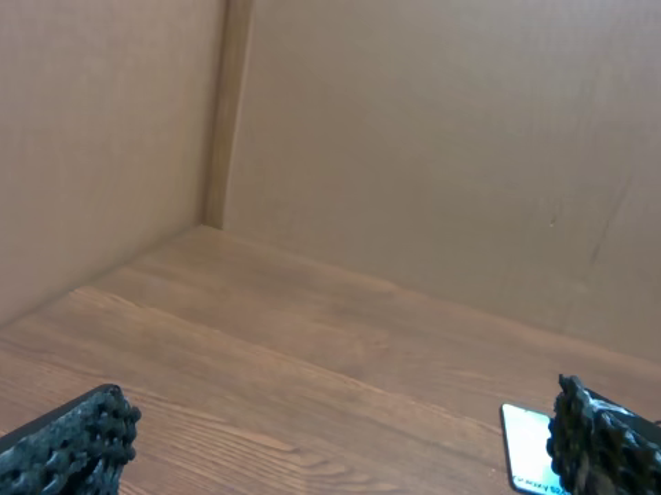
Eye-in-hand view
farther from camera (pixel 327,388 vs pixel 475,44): Pixel 475,44.
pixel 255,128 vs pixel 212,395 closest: Pixel 212,395.
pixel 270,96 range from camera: 97.3 cm.
